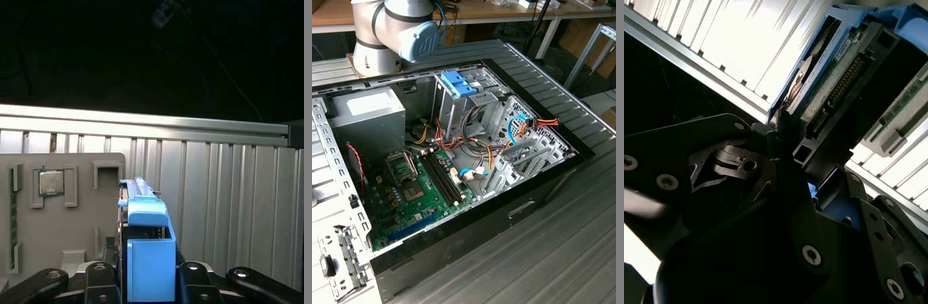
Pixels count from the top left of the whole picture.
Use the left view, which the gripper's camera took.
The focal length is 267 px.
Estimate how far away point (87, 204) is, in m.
0.386
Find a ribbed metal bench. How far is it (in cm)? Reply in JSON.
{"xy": [218, 183], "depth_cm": 42.3}
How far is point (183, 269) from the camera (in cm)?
10.8
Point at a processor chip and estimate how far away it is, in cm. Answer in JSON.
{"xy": [51, 181], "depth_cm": 37.1}
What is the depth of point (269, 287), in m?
0.098
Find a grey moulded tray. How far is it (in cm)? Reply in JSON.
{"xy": [49, 250], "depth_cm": 37.8}
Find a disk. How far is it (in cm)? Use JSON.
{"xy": [149, 250], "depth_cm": 11.1}
